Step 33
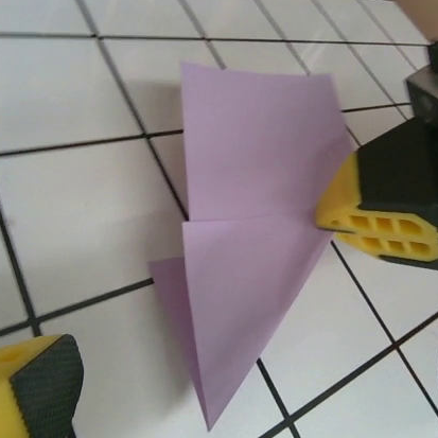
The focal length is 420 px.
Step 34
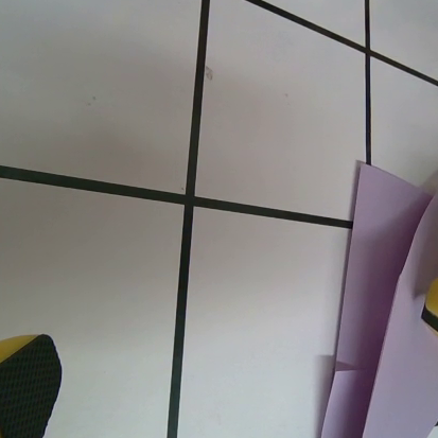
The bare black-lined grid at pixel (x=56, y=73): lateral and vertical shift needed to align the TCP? Left: 7.1 centimetres; up: 4.8 centimetres
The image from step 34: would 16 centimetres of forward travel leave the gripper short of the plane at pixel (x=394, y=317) No
